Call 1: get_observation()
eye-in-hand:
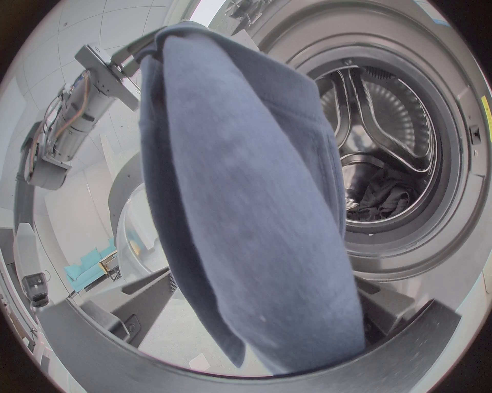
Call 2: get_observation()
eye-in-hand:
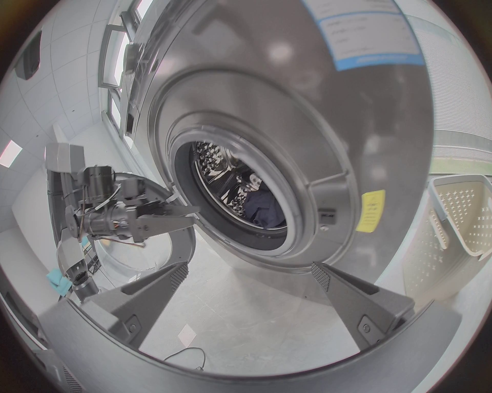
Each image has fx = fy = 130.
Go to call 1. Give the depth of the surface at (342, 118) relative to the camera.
31.2 centimeters.
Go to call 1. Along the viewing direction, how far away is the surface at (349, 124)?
30.0 centimeters.
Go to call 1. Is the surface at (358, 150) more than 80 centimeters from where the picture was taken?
No.
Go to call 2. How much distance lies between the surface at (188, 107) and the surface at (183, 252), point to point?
44.5 centimeters.
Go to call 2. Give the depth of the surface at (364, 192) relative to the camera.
9.0 centimeters.
